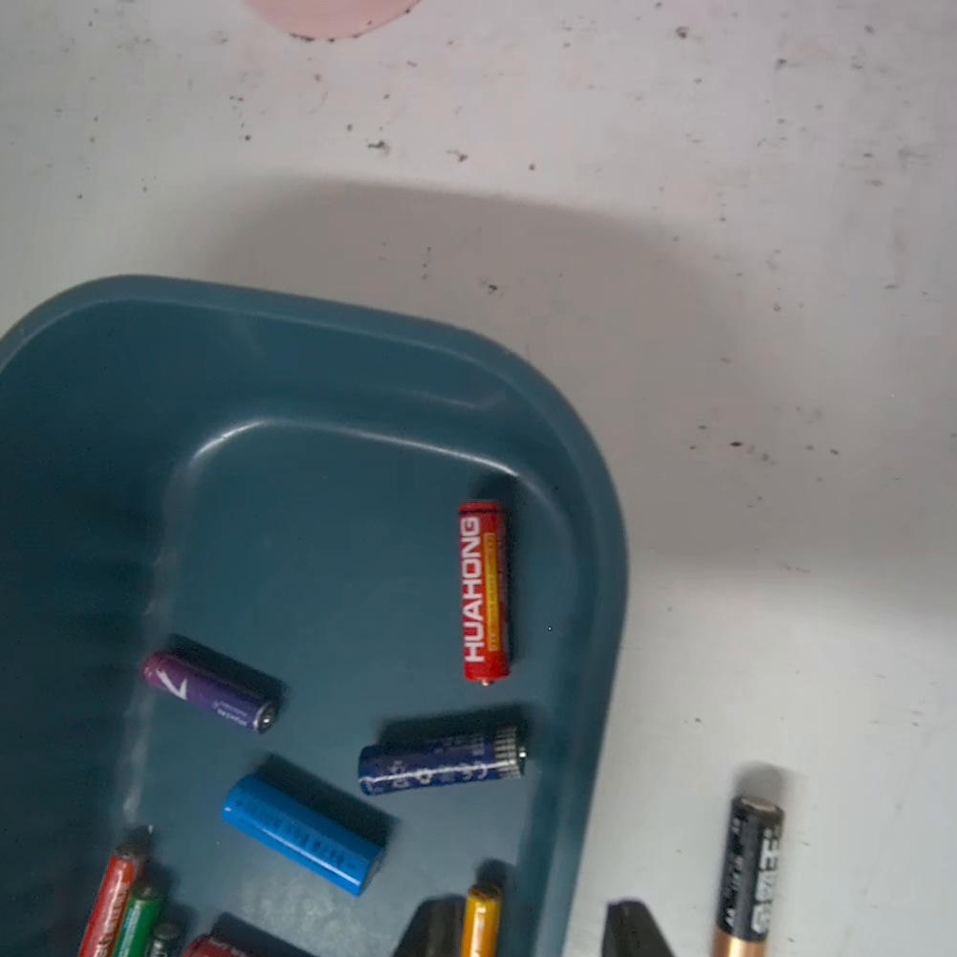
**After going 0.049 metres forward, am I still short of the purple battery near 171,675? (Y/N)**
Y.

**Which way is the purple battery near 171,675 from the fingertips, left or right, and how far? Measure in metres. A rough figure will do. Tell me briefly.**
0.11 metres to the left, roughly.

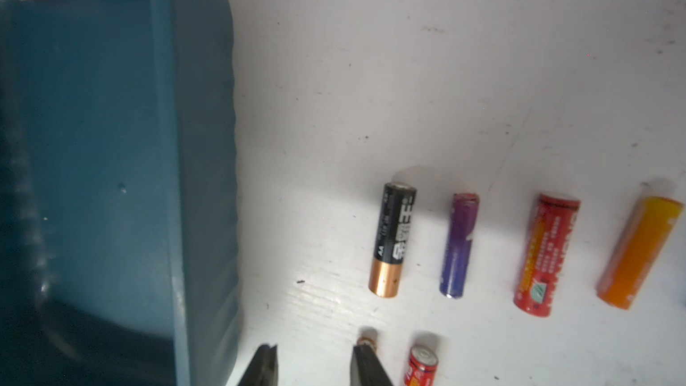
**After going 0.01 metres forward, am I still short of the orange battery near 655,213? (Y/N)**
Y.

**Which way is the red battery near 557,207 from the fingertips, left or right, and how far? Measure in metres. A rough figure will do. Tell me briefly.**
0.09 metres to the right, roughly.

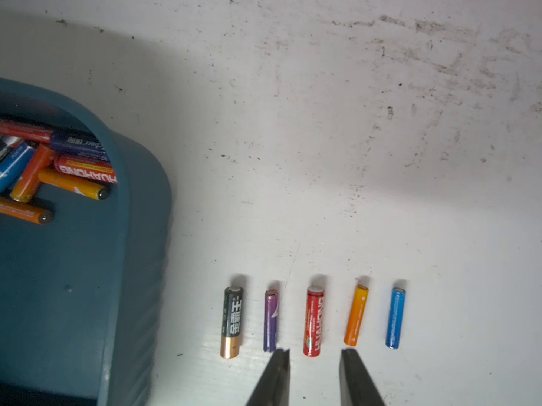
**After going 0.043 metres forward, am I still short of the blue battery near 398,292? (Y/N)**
Y.

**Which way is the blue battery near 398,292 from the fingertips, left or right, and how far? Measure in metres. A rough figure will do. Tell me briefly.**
0.07 metres to the right, roughly.

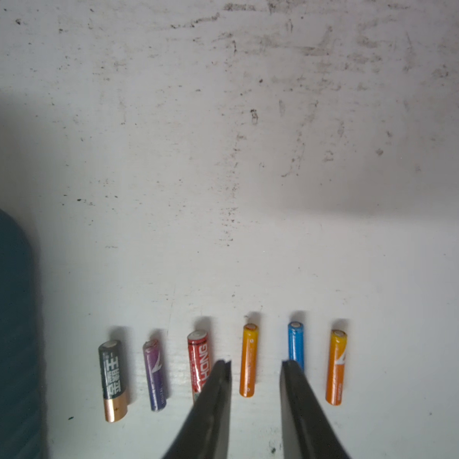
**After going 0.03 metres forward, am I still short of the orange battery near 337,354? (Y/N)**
Y.

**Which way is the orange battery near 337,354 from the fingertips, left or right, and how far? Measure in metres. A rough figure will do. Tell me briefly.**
0.05 metres to the right, roughly.

